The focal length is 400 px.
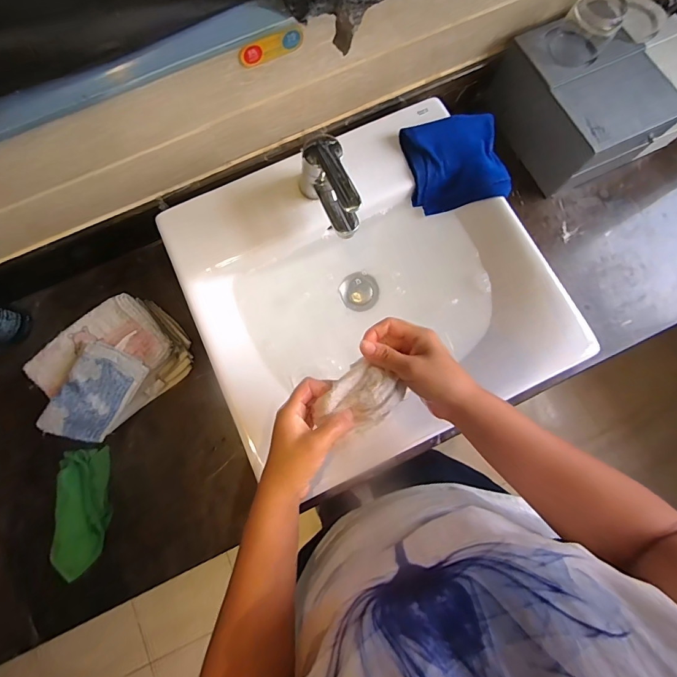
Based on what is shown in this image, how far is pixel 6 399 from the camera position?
642 millimetres

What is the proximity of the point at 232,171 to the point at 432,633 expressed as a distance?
0.597 m

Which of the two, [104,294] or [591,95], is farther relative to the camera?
[104,294]

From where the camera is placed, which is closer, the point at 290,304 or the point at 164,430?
the point at 290,304

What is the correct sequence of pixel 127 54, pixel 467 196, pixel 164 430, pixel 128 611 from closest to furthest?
pixel 127 54 → pixel 467 196 → pixel 164 430 → pixel 128 611

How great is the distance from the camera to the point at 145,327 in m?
0.548

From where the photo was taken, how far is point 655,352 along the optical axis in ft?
4.218

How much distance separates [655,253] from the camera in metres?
0.683

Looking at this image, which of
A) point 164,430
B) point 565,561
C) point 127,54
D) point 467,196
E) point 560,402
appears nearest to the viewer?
point 565,561

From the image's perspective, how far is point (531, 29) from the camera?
0.610 m

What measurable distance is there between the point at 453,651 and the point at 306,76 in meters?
0.595

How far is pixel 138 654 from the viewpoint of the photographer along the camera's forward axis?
120.8cm

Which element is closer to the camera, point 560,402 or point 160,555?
point 160,555

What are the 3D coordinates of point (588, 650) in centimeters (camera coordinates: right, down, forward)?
(12.0, 14.9, 21.8)

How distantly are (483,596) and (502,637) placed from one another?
2.2 cm

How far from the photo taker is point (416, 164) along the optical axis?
549mm

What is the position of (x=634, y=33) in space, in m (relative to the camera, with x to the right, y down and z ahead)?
(0.465, -0.487, 0.606)

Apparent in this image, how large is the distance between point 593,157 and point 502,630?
616mm

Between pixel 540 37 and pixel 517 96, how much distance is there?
0.085m

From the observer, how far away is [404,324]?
404 mm

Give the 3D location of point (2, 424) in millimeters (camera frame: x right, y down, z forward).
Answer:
(-550, 135, 631)

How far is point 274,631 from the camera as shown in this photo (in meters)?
0.360

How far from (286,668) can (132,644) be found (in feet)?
3.810
